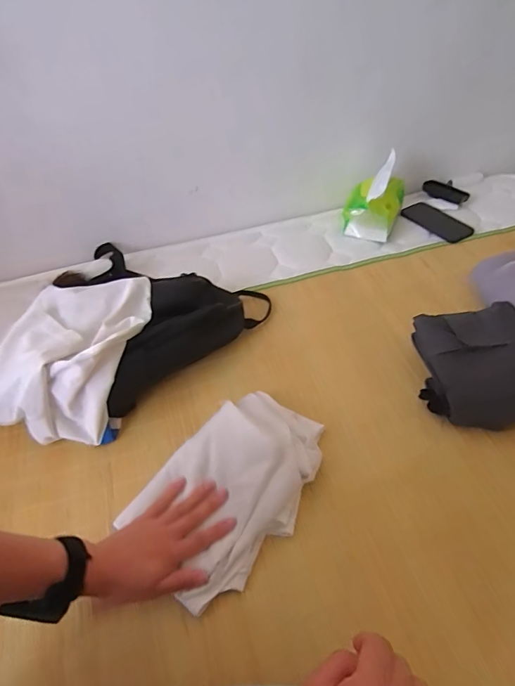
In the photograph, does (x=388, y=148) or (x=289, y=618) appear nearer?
(x=289, y=618)

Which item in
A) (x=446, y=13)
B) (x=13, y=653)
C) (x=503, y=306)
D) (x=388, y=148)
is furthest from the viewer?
(x=388, y=148)

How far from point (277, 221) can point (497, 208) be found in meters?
0.520

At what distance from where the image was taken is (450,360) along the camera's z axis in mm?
621

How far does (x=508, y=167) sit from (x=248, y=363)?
89.6 cm

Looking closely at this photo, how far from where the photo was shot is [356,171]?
1.011 metres

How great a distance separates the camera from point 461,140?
1.007 metres

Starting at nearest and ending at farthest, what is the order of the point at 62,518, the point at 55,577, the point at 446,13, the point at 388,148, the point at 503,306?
the point at 55,577 < the point at 62,518 < the point at 503,306 < the point at 446,13 < the point at 388,148

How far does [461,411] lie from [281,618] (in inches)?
14.19

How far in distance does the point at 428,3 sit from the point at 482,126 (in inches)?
12.32

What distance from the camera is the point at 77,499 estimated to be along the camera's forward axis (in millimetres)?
579

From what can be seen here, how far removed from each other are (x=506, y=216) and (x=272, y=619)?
97.4cm

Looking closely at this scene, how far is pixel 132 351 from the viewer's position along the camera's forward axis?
618 mm

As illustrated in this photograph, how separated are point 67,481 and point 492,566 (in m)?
0.549

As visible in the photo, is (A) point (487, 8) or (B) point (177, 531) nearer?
(B) point (177, 531)

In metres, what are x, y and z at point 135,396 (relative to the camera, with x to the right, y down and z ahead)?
(-0.190, 0.083, 0.659)

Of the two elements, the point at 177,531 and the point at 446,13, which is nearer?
the point at 177,531

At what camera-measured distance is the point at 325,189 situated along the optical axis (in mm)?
1029

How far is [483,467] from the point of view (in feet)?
1.778

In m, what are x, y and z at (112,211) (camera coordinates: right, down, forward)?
(-0.309, -0.281, 0.901)

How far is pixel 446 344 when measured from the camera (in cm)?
63.1

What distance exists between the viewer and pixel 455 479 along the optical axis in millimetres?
539

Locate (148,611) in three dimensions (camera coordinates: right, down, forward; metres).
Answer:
(-0.129, 0.316, 0.499)
